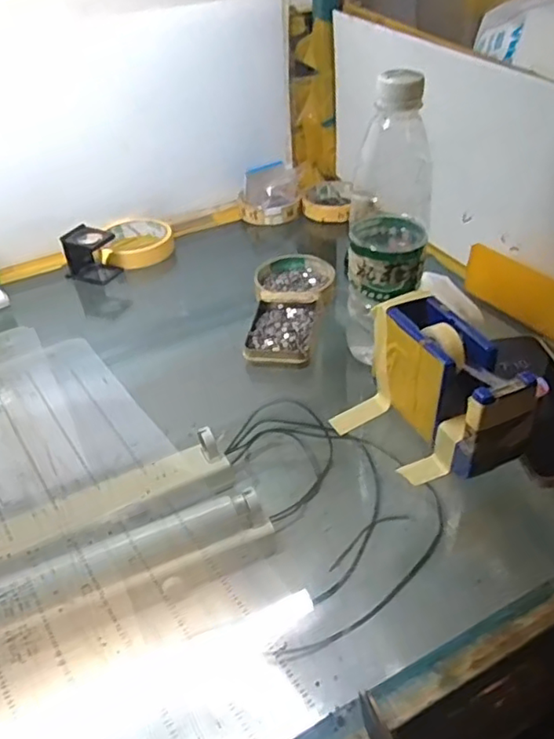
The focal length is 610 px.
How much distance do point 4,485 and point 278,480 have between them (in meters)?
0.293

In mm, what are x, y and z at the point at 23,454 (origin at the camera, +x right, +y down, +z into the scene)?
(-198, 67, 479)

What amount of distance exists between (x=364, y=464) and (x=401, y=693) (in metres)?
0.358

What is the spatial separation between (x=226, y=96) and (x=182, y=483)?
0.586 meters

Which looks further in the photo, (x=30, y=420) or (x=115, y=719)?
(x=30, y=420)

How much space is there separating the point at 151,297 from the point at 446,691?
1.869ft

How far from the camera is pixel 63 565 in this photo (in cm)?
39.1

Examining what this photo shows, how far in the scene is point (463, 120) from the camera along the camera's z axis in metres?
0.610

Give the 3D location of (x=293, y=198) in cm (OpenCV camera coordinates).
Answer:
(2.3, -23.1, 84.2)

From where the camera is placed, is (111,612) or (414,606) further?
(414,606)

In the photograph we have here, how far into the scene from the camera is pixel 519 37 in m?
0.628

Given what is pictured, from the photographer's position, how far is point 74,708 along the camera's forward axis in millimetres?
316

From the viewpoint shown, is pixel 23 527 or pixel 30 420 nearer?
pixel 23 527

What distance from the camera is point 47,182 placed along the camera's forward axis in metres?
0.824

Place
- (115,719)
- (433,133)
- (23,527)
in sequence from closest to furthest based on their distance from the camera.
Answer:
(115,719)
(23,527)
(433,133)

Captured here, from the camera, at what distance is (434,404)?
1.413 feet

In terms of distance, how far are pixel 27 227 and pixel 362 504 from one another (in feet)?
1.858

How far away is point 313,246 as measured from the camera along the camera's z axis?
2.707 ft

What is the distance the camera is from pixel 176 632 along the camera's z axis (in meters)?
0.347

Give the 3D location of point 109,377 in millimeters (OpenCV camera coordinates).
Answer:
(-150, 8, 550)

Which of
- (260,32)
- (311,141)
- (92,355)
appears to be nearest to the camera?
(92,355)

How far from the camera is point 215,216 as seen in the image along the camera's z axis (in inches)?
31.89

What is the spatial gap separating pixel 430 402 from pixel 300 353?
0.142 meters
